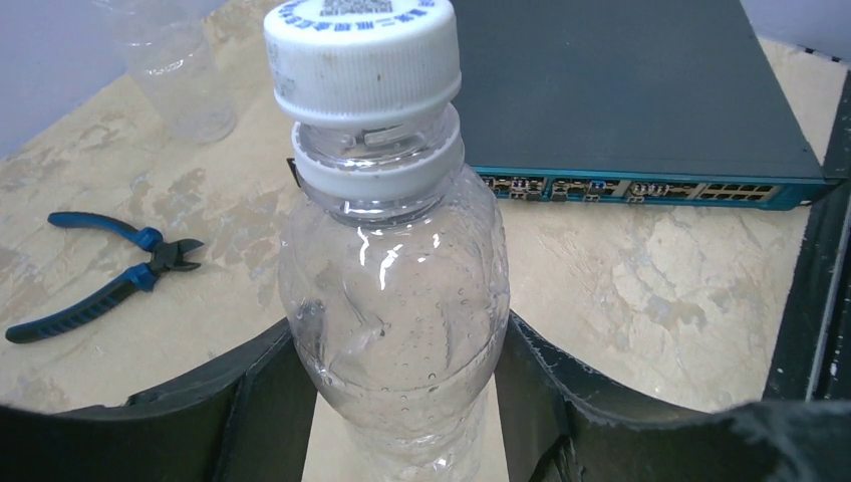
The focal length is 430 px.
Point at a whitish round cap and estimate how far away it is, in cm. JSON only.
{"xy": [361, 52], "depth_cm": 5.9}
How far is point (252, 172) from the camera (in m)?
0.426
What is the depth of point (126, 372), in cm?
33.2
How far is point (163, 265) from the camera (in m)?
0.358
